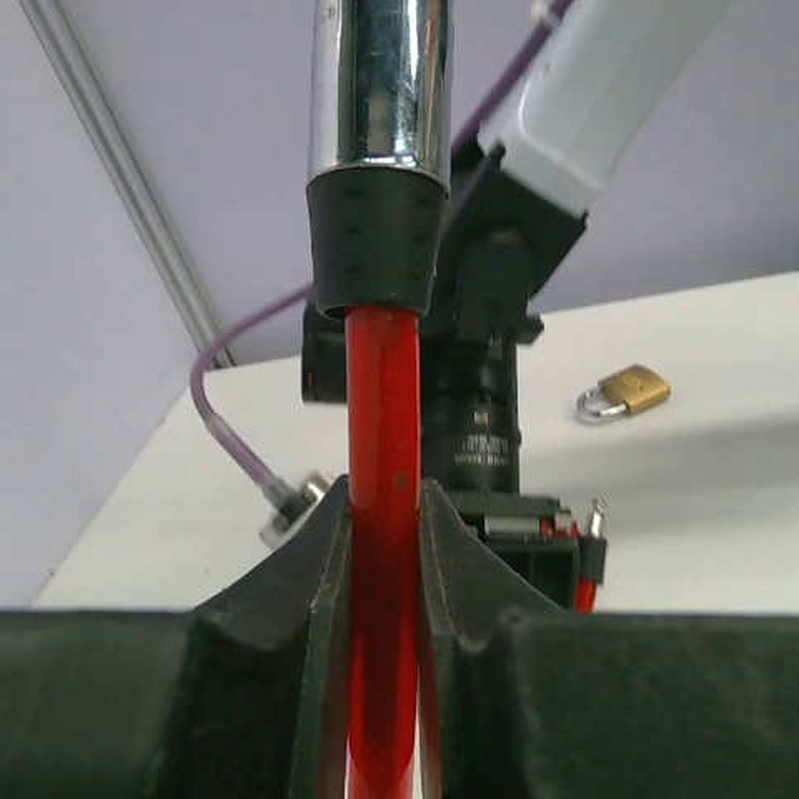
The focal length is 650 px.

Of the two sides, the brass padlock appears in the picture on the right.
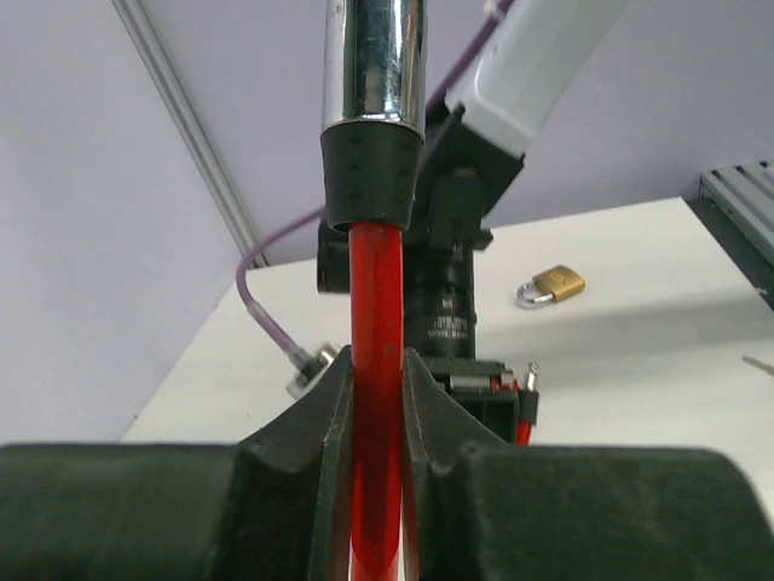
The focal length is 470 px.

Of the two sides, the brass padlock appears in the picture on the right.
